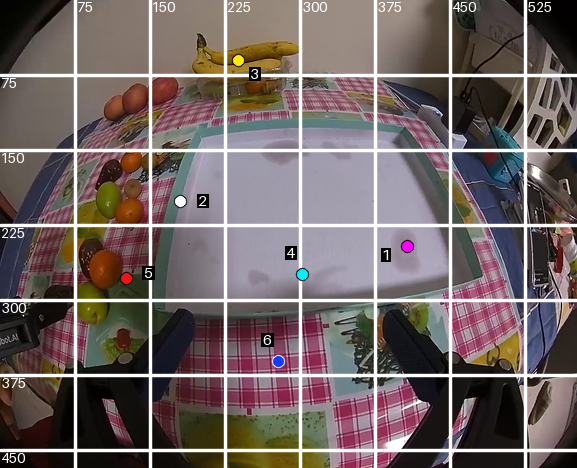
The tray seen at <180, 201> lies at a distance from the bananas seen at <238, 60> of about 33.5 cm.
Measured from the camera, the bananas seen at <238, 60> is 30.8 cm away.
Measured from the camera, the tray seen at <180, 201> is 20.9 cm away.
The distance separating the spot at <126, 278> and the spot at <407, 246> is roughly 28.9 cm.
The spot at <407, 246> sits 19.7 cm from the camera.
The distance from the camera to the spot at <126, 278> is 18.5 cm.
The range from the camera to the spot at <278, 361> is 15.3 cm.
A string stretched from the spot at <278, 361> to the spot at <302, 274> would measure 7.4 cm.
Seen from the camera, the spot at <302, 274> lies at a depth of 18.6 cm.
